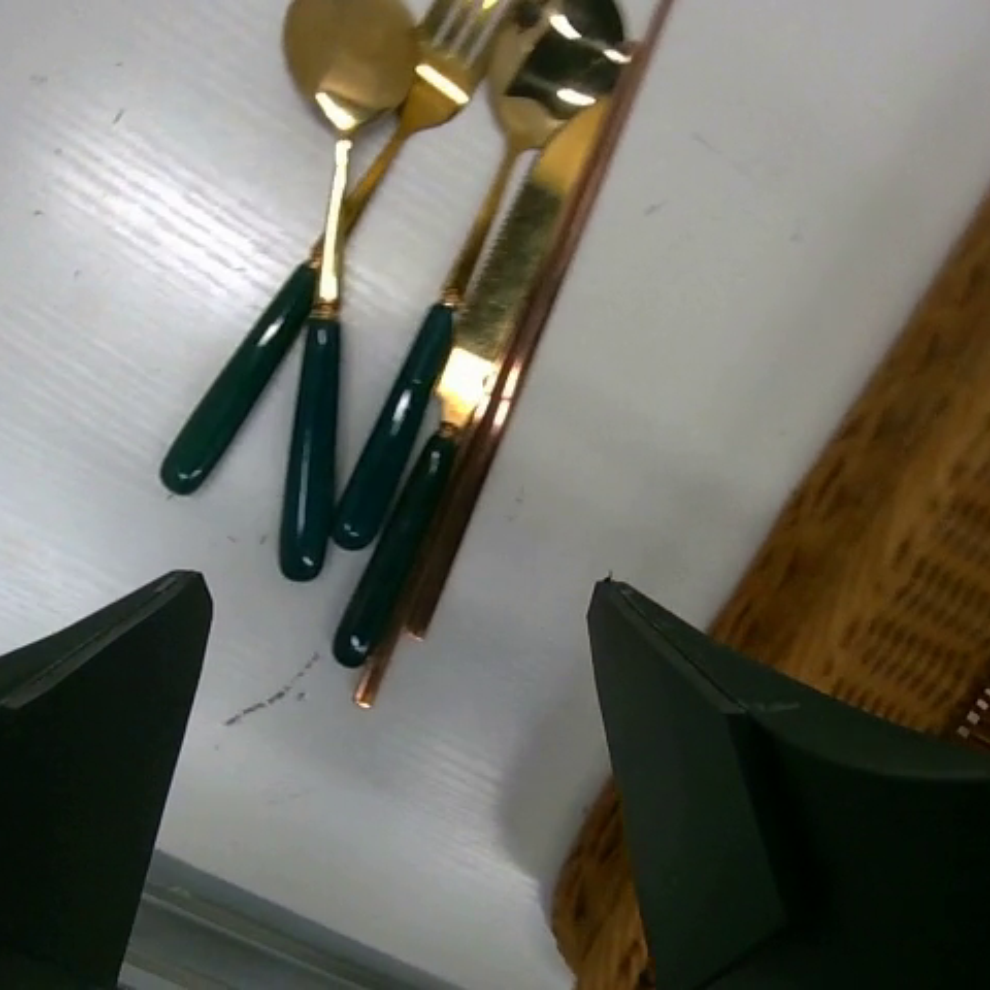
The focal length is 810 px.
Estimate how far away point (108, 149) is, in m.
0.238
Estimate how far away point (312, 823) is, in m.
0.282
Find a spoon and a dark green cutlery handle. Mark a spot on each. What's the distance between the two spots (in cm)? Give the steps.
Spoon: pixel (349, 50), depth: about 23.4 cm
Dark green cutlery handle: pixel (244, 380), depth: about 24.5 cm
Difference in the image plane: about 10.0 cm
Depth difference = 24.5 - 23.4 = 1.1 cm
Total distance = sqrt(difference in the image plane^2 + depth difference^2) = sqrt(10.0^2 + 1.1^2) = 10.1 cm
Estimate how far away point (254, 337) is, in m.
0.245
